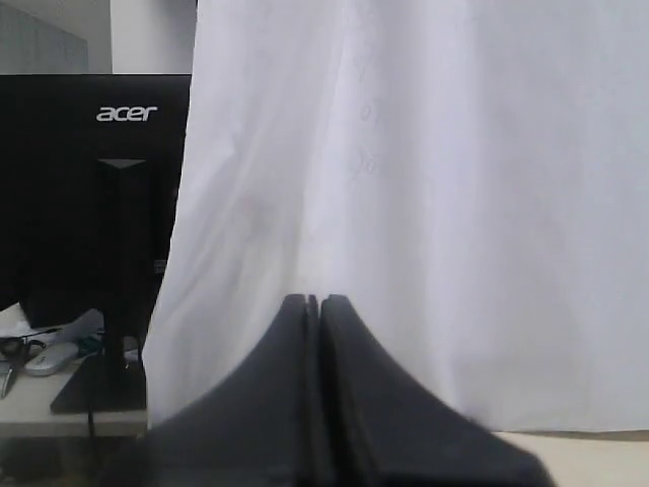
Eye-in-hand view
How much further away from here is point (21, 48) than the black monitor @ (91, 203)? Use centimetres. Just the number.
161.2

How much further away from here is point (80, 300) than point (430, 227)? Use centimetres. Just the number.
28.2

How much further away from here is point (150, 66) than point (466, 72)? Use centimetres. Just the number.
189.8

